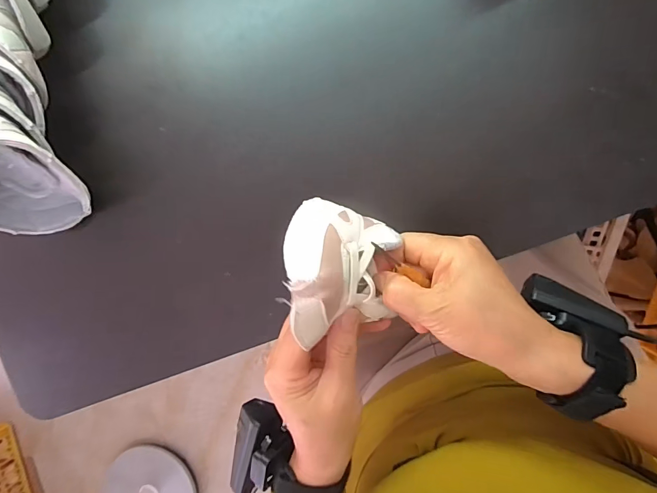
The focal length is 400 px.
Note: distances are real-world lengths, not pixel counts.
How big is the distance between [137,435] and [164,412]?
0.134m

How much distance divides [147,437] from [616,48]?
1.428 meters

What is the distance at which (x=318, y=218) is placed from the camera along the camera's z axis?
24.7cm

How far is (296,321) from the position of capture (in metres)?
0.221

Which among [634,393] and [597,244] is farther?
[597,244]

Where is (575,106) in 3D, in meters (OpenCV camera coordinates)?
(0.187, -0.105, 0.287)

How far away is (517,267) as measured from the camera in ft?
1.457

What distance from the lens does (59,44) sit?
1.215ft

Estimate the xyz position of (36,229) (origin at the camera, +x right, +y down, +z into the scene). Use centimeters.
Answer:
(-25.1, -1.4, 36.2)

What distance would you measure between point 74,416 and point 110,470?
0.684 feet

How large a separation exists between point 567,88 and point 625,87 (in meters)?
0.039

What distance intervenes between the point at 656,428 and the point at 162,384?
1226 millimetres

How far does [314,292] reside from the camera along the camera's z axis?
21.7cm

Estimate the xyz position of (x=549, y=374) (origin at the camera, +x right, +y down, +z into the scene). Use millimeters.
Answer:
(132, 77, 228)

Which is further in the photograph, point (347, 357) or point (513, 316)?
point (347, 357)

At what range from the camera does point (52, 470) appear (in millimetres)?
1365

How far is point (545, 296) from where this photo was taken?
28.0 cm

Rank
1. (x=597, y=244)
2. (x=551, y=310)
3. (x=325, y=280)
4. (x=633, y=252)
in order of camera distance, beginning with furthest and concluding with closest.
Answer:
(x=633, y=252)
(x=597, y=244)
(x=551, y=310)
(x=325, y=280)

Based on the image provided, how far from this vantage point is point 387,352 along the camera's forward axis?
0.512m

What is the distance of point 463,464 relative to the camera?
0.918 feet

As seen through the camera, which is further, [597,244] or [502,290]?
[597,244]

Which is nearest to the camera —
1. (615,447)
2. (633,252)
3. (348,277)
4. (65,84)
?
(348,277)

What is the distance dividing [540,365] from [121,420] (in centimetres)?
136.8
